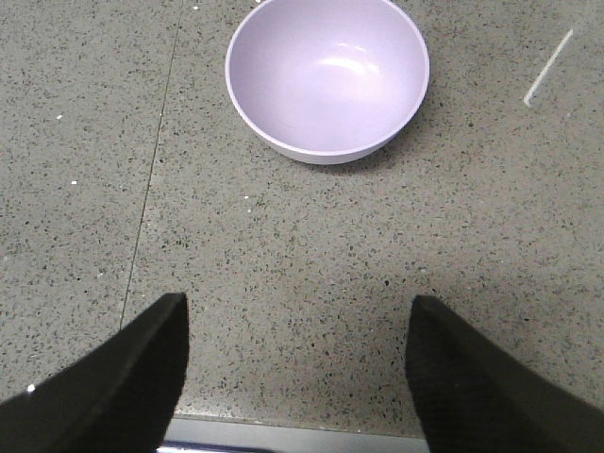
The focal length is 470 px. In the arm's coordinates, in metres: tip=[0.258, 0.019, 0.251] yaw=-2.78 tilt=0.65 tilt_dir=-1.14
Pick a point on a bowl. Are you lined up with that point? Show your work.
Bowl: pixel (327, 75)
Where the gripper would land if lowered straight down: (309, 340)
Offset right in the picture ≈ 0.012 m
Offset up in the picture ≈ 0.195 m
Picture right, in the arm's axes = (cos(yaw), sin(yaw)) = (cos(-2.78), sin(-2.78)) = (-0.935, -0.354)
Picture up, in the arm's axes = (-sin(yaw), cos(yaw)) = (0.354, -0.935)
Move = offset right · picture right + offset up · picture up = 0.012 · (-0.935, -0.354) + 0.195 · (0.354, -0.935) = (0.058, -0.187) m
Goal = tip + move = (0.258, 0.019) + (0.058, -0.187) = (0.316, -0.168) m
Length of the move = √(0.058² + (-0.187)²) = 0.196 m
Lined up (within 0.02 m)? 0.196 ≥ 0.02, so no
